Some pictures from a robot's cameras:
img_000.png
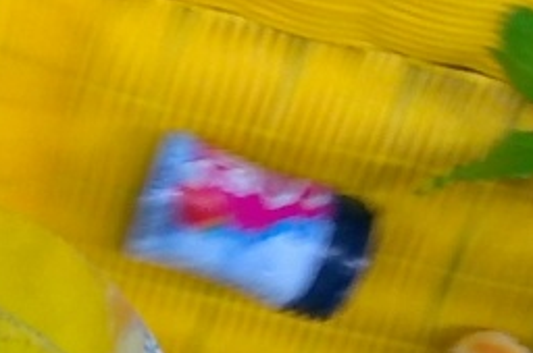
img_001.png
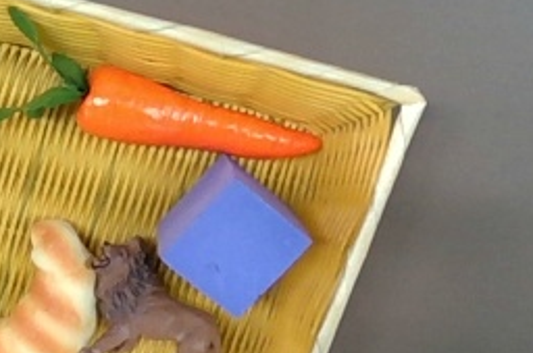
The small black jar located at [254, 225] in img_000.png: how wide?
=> Approximately 4.1 cm.
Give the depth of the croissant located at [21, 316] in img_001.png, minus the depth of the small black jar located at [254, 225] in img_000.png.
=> 22.5 cm.
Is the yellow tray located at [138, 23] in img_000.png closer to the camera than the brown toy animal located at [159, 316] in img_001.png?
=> Yes.
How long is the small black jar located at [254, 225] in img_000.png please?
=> Approximately 7.9 cm.
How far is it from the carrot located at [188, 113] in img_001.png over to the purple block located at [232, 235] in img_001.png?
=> Approximately 7.6 cm.
